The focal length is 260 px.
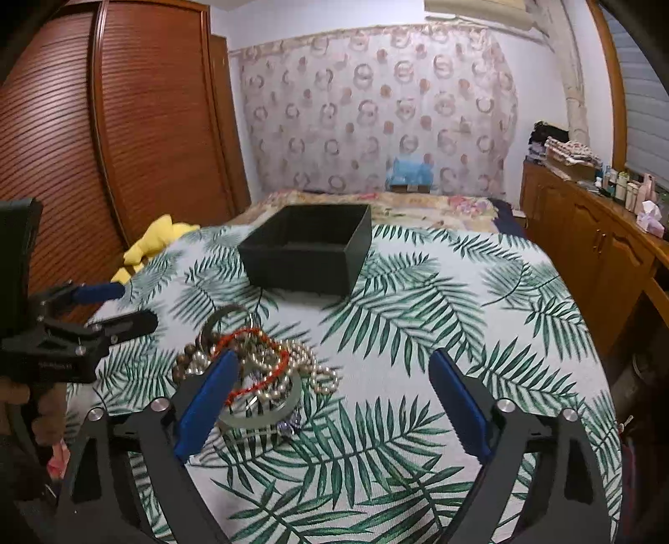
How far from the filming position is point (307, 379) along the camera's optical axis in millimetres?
194

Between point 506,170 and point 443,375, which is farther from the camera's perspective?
point 506,170

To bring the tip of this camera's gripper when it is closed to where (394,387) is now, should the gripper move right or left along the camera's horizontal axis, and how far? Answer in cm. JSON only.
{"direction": "right", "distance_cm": 4.5}

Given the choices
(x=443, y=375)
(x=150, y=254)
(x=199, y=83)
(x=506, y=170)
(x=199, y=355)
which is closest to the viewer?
(x=443, y=375)

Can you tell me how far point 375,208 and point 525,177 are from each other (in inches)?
57.62

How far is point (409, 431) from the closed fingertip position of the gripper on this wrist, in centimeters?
8.4

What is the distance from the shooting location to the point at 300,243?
37.8 centimetres

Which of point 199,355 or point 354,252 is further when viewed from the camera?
point 354,252

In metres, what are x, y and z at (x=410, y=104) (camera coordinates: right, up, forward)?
(0.601, 1.388, 1.599)

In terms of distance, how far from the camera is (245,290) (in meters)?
0.30

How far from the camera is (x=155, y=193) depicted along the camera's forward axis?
0.87 metres

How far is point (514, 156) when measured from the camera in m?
1.54

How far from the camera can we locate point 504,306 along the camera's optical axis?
0.22 m

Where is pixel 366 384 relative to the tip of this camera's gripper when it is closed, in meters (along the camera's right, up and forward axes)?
(0.024, -0.041, 0.056)

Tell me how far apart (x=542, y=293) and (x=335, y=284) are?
9.56 inches

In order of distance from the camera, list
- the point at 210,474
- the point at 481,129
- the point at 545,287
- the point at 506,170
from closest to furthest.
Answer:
1. the point at 210,474
2. the point at 545,287
3. the point at 481,129
4. the point at 506,170

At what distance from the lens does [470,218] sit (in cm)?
110.6

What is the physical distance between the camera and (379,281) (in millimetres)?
287

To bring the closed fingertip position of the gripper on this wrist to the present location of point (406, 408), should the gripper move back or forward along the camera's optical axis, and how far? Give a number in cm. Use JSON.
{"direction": "forward", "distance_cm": 3.3}

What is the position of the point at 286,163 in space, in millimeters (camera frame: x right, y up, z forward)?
(-426, 1084, 2145)

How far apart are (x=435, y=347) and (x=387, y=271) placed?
0.12 m

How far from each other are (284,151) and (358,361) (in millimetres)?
2294

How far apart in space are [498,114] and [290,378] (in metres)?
2.24

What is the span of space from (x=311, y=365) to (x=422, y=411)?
9.4 centimetres

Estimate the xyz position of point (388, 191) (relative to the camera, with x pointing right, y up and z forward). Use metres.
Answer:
(0.435, 0.720, 1.911)

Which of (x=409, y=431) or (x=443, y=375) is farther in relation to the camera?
(x=409, y=431)

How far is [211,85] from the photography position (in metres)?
1.00
